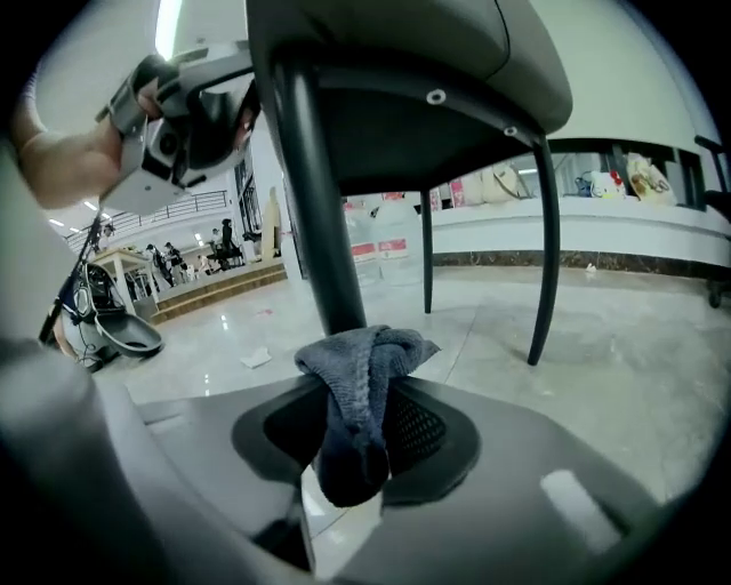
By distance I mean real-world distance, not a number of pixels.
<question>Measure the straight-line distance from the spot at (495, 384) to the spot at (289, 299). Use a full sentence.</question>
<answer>A straight line from the spot at (495, 384) to the spot at (289, 299) would be 115.1cm long.</answer>
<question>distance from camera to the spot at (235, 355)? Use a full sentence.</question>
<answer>From the viewpoint of this photo, the spot at (235, 355) is 51.3cm away.</answer>
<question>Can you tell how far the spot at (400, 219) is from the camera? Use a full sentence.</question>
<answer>The spot at (400, 219) is at a depth of 87.2cm.</answer>
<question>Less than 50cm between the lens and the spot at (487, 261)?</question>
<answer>No</answer>
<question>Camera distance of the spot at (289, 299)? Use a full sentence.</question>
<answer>The distance between the lens and the spot at (289, 299) is 111.8cm.</answer>
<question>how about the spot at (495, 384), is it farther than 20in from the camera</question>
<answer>No</answer>
